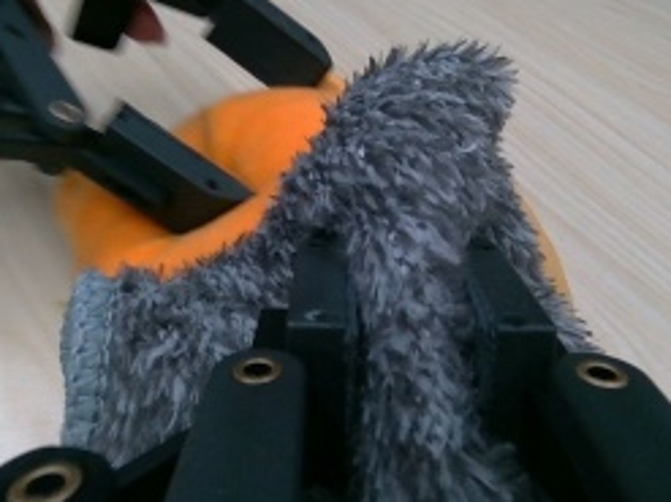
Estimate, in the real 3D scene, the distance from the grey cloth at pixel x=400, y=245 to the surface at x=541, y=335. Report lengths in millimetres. About 24 mm.
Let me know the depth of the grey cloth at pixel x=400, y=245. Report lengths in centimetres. About 8.7 cm.
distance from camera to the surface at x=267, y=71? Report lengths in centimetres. About 20.2 cm.
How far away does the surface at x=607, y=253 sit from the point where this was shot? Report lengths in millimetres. About 255 mm.
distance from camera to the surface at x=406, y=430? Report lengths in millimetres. About 73 mm.
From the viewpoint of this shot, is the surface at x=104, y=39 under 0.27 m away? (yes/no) Yes.
